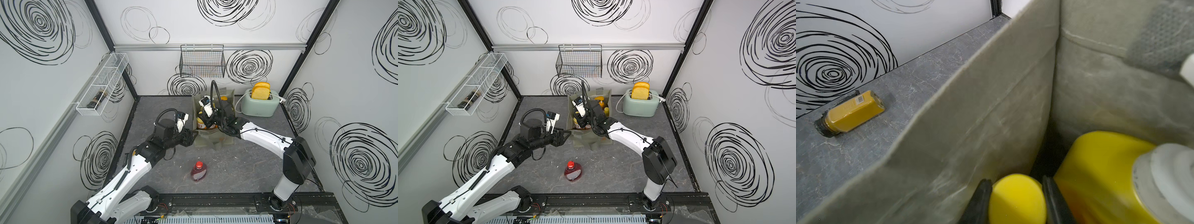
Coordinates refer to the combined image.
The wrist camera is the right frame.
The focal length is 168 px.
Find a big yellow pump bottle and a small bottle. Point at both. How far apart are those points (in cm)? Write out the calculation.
Big yellow pump bottle: pixel (1105, 188), depth: about 10.7 cm
Small bottle: pixel (1016, 204), depth: about 7.3 cm
Gap in the image plane: about 5.8 cm
Depth gap = 10.7 - 7.3 = 3.4 cm
Straight-line distance = sqrt(gap in the image plane^2 + depth gap^2) = sqrt(5.8^2 + 3.4^2) = 6.7 cm
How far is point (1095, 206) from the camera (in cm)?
10.6
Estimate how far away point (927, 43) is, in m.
0.579
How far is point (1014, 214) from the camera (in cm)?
7.1
